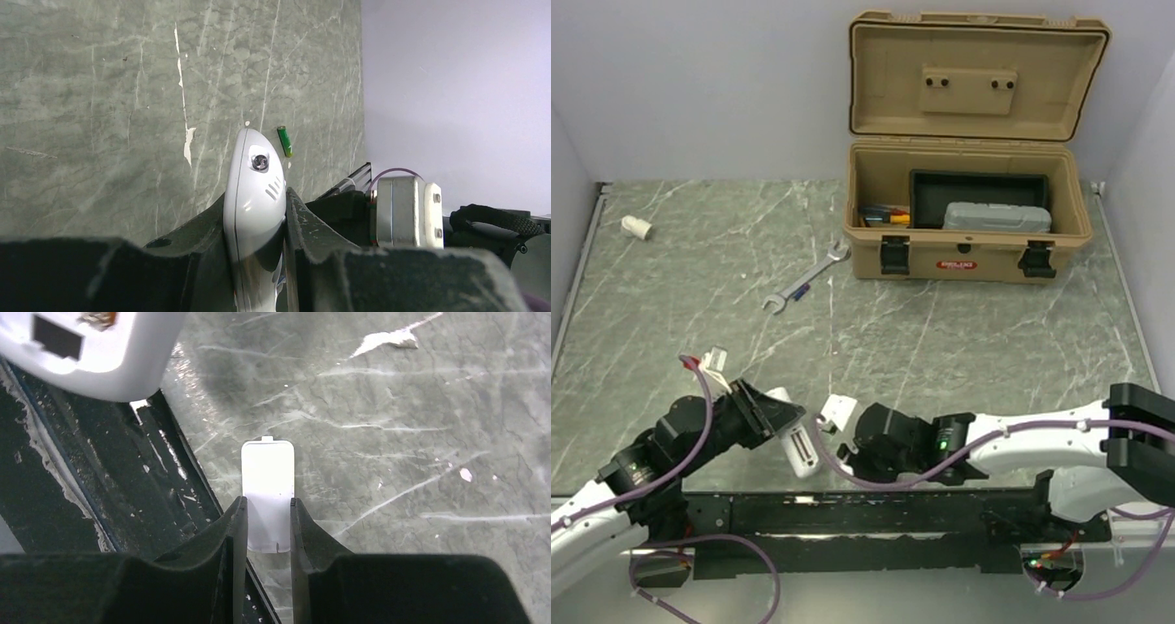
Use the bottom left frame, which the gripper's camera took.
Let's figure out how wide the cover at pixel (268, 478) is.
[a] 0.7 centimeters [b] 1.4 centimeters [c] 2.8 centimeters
c
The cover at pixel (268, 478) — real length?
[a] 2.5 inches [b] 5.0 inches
a
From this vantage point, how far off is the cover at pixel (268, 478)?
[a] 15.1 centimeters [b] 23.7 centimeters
a
